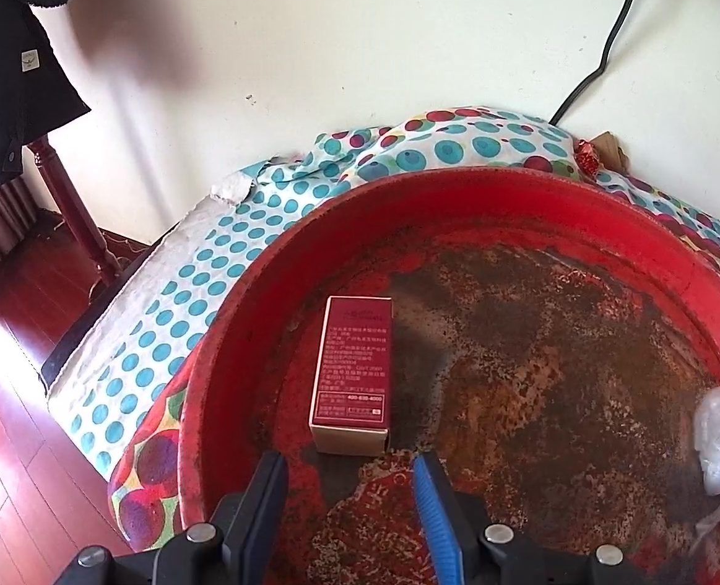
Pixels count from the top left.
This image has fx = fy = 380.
1. Where in the image can you see the worn red basin? If it isn't there, say "can't see it".
[480, 204]
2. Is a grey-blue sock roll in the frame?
no
